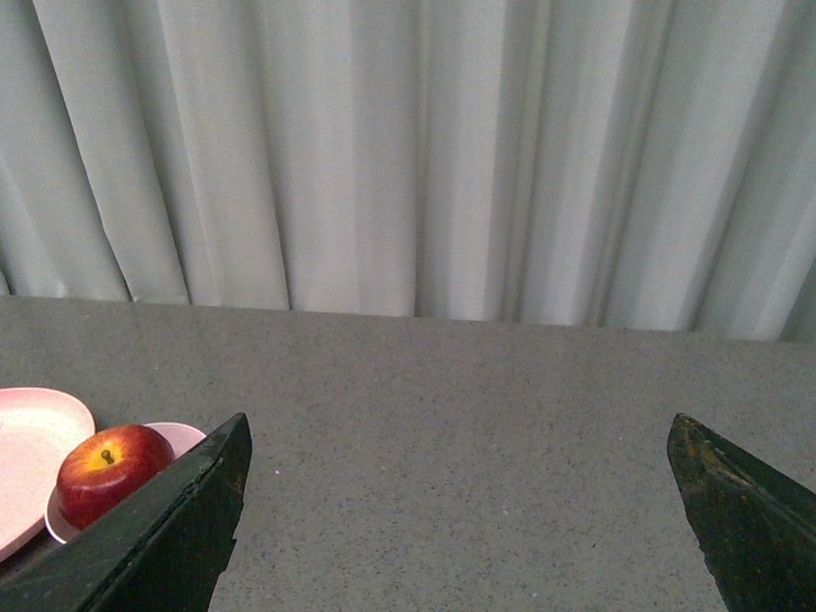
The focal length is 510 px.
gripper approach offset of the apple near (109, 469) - 7 in.
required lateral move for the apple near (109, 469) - Left.
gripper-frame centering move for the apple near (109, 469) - 9 in left and 8 in down.
